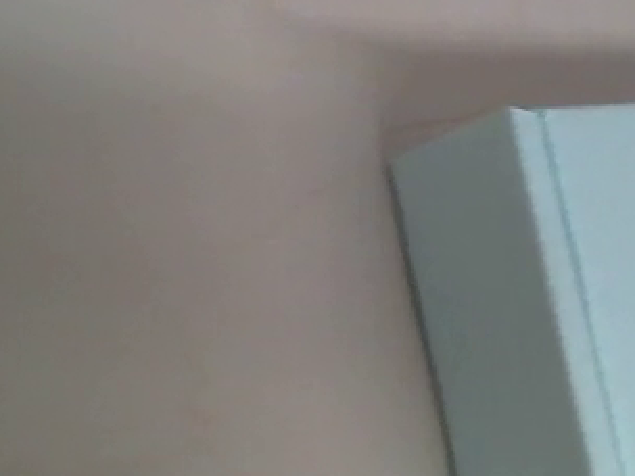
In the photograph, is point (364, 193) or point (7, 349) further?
point (364, 193)

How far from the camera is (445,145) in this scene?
16.0cm

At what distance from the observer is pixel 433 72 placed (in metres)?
0.185

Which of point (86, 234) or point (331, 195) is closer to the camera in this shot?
point (86, 234)

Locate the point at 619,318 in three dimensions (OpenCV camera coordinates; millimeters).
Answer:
(57, 15, 149)

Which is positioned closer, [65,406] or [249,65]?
[65,406]

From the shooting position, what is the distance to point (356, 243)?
16.7cm

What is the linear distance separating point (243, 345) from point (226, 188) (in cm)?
2.9

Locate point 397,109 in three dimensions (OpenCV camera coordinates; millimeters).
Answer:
(18, -28, 177)

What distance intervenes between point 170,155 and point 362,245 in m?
0.042

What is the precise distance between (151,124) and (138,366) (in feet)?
0.137

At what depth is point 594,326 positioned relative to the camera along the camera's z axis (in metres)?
0.145

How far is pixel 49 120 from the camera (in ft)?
0.463

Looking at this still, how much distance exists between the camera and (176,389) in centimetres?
14.4

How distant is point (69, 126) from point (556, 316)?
0.292ft

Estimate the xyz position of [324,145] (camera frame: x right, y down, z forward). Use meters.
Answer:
(0.002, -0.019, 0.167)

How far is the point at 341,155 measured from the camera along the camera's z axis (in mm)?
168

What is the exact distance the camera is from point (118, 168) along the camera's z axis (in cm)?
14.6

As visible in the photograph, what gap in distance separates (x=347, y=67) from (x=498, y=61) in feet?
0.145

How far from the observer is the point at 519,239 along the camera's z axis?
0.485 ft

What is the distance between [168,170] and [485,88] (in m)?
0.081
